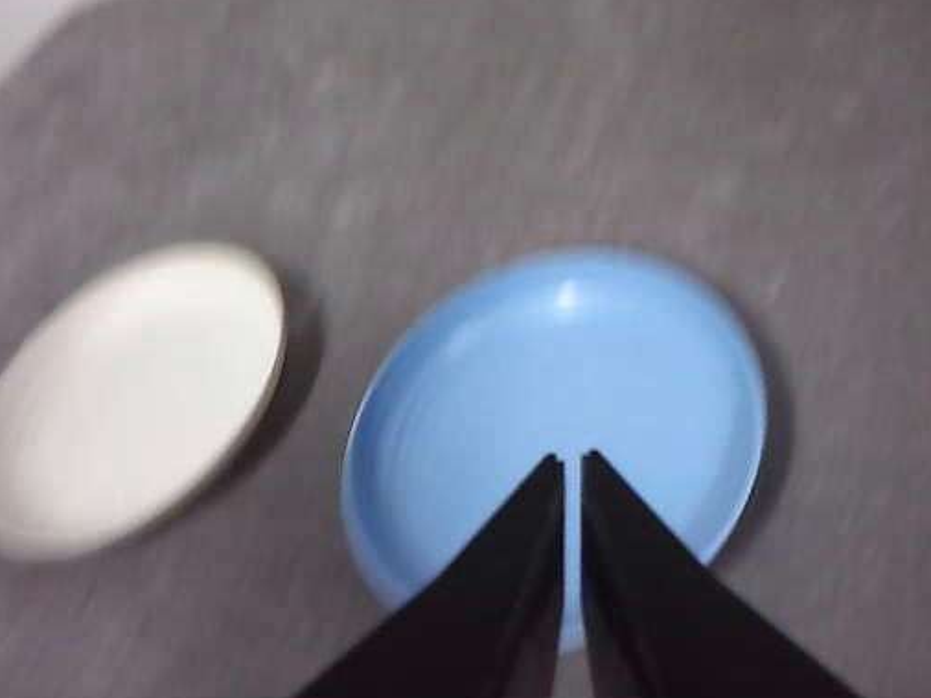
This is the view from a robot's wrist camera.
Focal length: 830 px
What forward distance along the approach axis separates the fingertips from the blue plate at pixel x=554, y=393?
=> Approximately 10.3 inches.
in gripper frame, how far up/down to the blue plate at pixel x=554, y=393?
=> 5.1 inches down.
